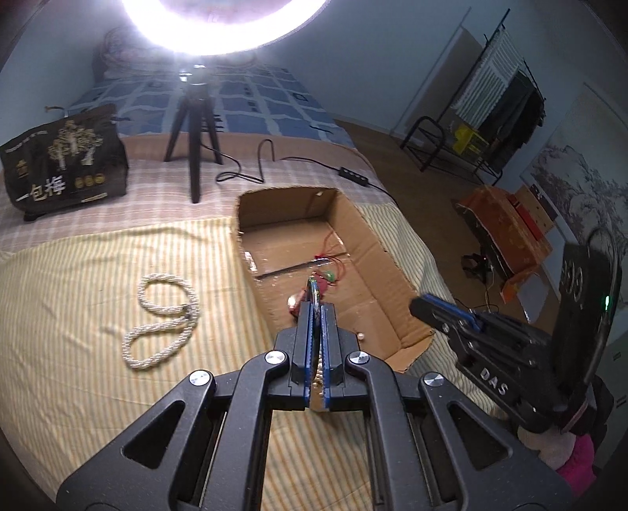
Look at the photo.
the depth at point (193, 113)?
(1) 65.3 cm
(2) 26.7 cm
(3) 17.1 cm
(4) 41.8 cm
(2) 26.7 cm
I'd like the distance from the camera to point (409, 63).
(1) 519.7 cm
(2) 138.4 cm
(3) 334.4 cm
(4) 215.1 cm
(2) 138.4 cm
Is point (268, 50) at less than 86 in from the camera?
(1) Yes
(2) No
(1) Yes
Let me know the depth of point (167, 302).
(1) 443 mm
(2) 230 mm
(2) 230 mm
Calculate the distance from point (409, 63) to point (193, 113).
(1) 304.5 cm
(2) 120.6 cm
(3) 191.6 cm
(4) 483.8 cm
(3) 191.6 cm
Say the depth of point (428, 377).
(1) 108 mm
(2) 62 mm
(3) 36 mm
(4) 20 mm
(2) 62 mm
